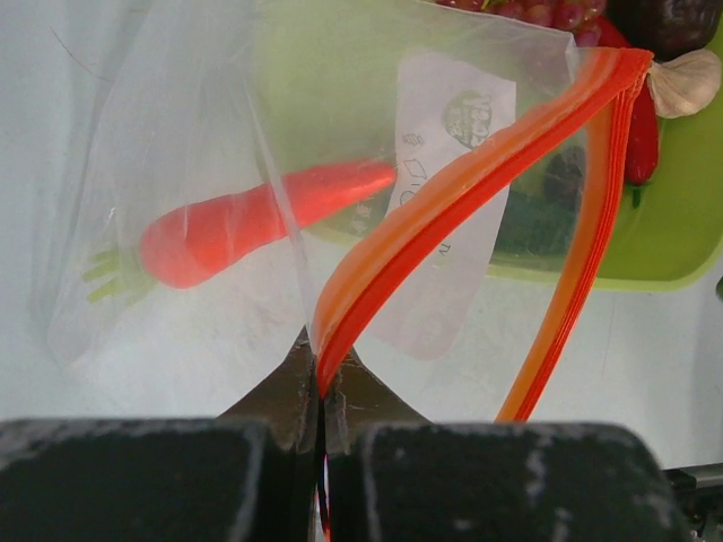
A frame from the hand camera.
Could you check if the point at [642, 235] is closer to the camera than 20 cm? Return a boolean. False
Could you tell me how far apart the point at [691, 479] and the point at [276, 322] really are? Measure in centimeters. 45.4
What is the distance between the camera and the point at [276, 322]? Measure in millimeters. 342
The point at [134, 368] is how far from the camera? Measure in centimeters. 31.3
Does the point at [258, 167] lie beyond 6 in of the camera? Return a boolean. True
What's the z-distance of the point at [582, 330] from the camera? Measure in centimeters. 43.6
